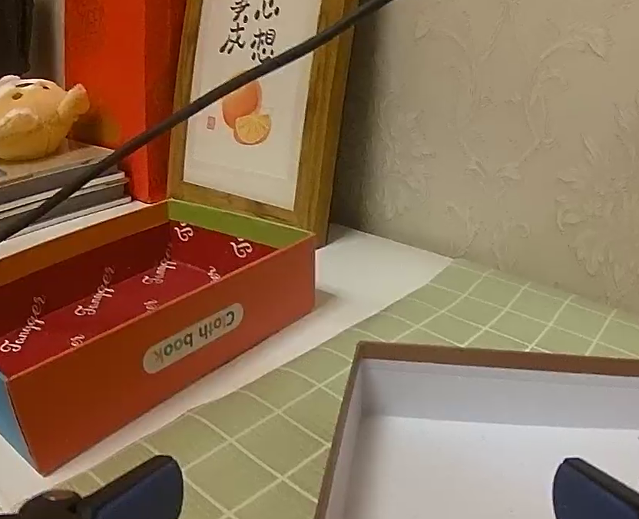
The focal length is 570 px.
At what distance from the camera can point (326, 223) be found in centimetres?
54.8

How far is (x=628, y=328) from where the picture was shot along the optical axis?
38.7cm

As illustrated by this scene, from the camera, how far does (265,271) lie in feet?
1.209

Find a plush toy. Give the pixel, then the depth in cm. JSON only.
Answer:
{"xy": [16, 113], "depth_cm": 63.2}

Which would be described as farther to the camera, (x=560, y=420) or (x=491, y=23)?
(x=491, y=23)

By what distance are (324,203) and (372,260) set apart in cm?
7.2

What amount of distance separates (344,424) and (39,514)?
17.2 centimetres

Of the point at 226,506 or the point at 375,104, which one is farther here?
the point at 375,104

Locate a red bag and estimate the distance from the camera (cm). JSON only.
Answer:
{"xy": [124, 51], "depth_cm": 66.1}

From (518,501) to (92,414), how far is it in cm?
22.0

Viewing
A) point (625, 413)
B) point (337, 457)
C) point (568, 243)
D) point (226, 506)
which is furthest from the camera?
point (568, 243)

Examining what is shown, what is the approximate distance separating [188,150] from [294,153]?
0.584ft

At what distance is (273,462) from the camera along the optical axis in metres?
0.270

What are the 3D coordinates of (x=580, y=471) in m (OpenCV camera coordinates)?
(0.059, 0.047, 0.113)

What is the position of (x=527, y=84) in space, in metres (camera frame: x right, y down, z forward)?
(0.174, -0.154, 0.454)

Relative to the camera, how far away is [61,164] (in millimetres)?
649

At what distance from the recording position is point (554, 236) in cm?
47.2

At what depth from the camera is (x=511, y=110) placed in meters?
0.471

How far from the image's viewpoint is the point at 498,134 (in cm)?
48.4
